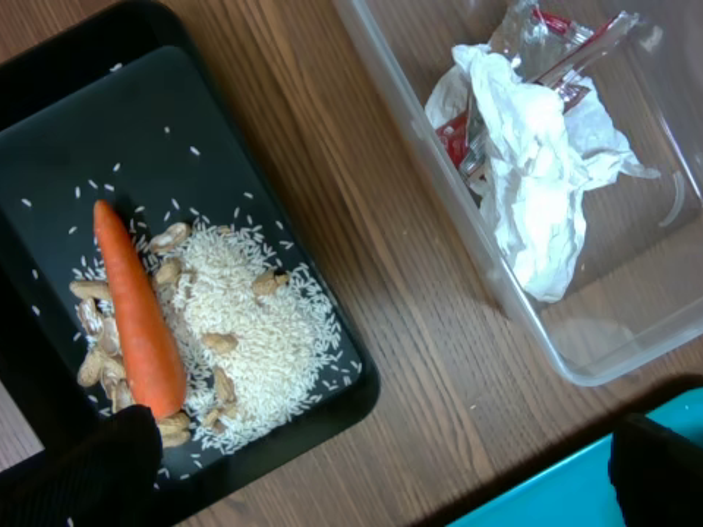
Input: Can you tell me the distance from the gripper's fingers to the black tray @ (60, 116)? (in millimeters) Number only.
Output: 309
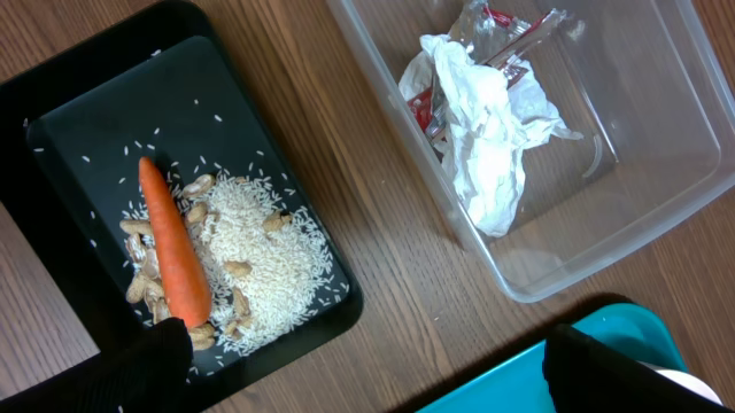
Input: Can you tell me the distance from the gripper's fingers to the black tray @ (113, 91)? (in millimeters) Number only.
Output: 308
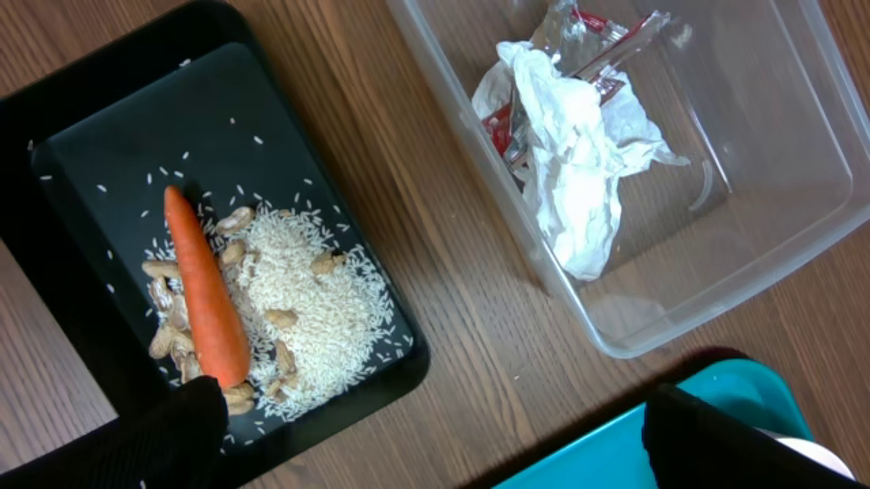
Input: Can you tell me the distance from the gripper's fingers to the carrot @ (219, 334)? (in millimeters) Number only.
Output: 233
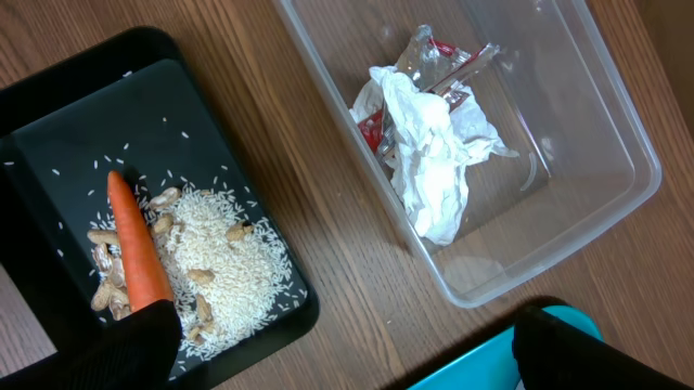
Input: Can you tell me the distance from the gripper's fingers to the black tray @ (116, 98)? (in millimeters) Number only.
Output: 302
